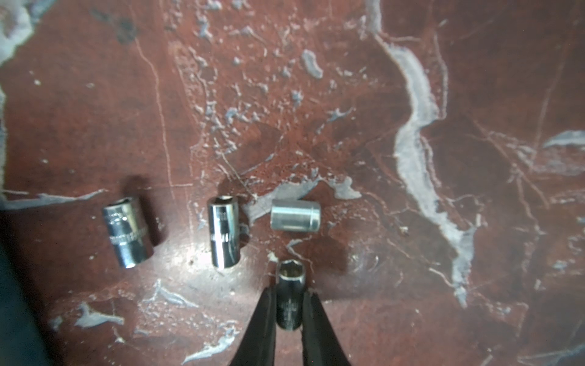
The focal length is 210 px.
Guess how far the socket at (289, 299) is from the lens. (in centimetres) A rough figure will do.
around 9 cm
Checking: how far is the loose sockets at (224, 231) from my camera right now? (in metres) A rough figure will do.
around 0.08 m
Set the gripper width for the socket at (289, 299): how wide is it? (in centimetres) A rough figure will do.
around 1 cm
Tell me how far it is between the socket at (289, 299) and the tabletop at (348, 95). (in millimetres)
around 80 mm
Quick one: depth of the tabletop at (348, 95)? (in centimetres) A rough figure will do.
around 8 cm
